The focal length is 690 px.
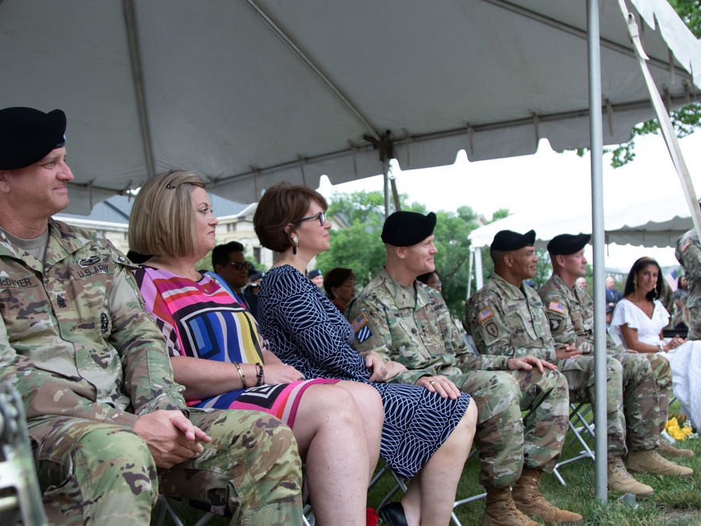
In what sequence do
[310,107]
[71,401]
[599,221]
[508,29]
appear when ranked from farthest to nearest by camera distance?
[310,107], [508,29], [599,221], [71,401]

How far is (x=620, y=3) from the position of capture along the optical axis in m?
3.12

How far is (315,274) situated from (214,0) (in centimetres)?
445

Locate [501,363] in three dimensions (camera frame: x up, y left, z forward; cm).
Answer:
(-54, -81, 370)

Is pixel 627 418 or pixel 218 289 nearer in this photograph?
pixel 218 289

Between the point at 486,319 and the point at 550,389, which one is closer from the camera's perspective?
the point at 550,389

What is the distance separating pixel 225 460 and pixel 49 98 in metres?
3.83

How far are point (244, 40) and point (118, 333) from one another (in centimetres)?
298

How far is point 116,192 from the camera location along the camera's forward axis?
620 centimetres

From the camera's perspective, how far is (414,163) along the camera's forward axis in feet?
18.7

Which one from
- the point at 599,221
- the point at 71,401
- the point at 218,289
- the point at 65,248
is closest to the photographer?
the point at 71,401

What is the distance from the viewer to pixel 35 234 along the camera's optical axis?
2156 mm

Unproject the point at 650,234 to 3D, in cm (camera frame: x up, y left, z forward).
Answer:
(47, -502, 1154)

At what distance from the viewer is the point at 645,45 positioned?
404 centimetres

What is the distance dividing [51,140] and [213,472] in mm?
1092

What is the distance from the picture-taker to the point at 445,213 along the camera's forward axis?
4823 centimetres

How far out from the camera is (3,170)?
6.86 ft

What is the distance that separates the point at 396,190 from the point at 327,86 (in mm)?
1221

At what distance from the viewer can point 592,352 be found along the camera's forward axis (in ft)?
15.4

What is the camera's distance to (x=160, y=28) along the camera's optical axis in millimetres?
4492

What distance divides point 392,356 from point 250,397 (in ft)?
4.05

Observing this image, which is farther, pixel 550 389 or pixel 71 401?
pixel 550 389

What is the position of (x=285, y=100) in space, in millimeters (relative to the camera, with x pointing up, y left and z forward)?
(1244, 495, 5274)
